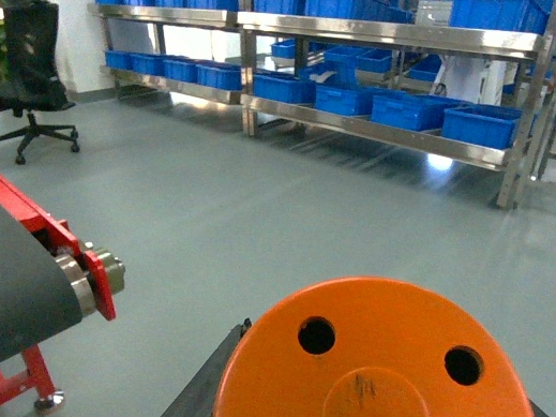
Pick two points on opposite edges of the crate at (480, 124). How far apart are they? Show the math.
Real span ≈ 35.4 cm
Edge pixels: (445, 118), (514, 130)
Apparent span = √((514 − 445)² + (130 − 118)²) = 70 px
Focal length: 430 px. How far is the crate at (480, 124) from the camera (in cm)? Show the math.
Distance = focal length × real span ÷ apparent span = 430 × 35.4 ÷ 70 = 217.5 cm
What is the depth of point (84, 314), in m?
0.529
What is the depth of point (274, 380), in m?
0.066
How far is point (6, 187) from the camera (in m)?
0.694
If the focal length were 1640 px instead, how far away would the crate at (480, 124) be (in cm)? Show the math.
Distance = focal length × real span ÷ apparent span = 1640 × 35.4 ÷ 70 = 829.4 cm
